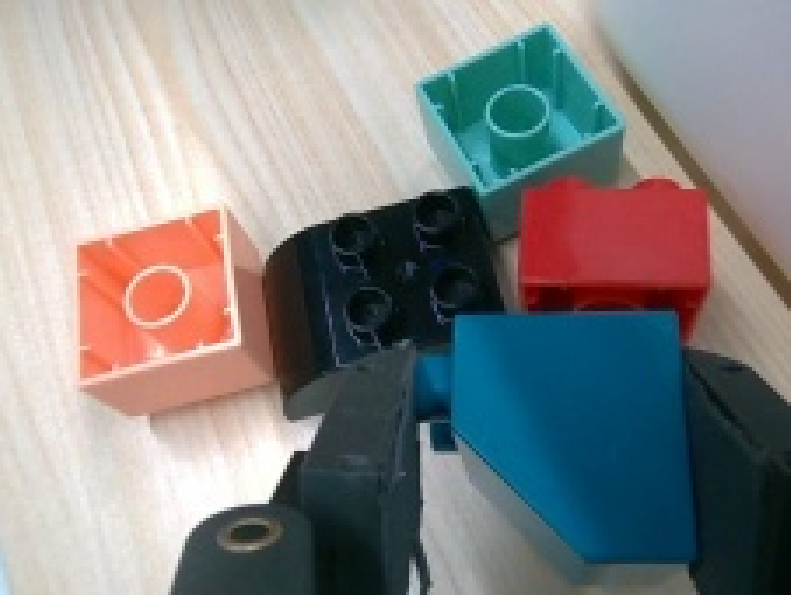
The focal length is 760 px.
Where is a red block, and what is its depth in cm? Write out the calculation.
Position in the image: (614, 257)
Edges: (519, 259), (708, 259)
Span in pixels = 708 - 519 = 189 px
Actual span ≈ 3.1 cm
Distance = focal length * actual span / span in pixels = 760 * 3.1 / 189 = 12.5 cm
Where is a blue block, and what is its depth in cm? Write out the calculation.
Position in the image: (565, 386)
Edges: (462, 451), (685, 432)
Span in pixels = sqrt((685 - 462)^2 + (451 - 432)^2) = 224 px
Actual span ≈ 2.7 cm
Distance = focal length * actual span / span in pixels = 760 * 2.7 / 224 = 9.2 cm
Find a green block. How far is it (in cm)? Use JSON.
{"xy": [523, 124], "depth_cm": 15.8}
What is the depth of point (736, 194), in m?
0.14
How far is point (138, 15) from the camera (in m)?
0.20
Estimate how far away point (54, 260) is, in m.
0.18
